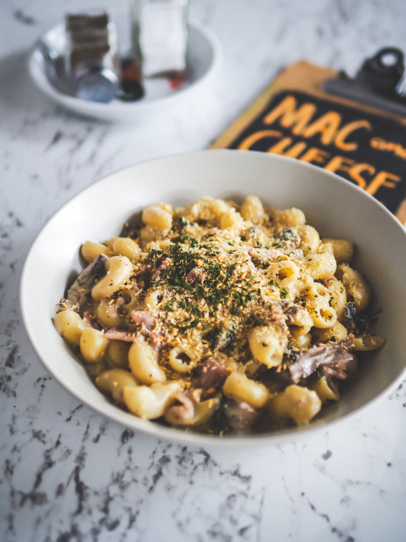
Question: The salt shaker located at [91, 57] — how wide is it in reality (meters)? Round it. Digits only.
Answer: 0.04

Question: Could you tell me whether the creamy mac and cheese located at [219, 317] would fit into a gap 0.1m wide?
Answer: No.

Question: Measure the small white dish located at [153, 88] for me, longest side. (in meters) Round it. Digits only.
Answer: 0.15

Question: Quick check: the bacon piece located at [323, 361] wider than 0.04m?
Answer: No.

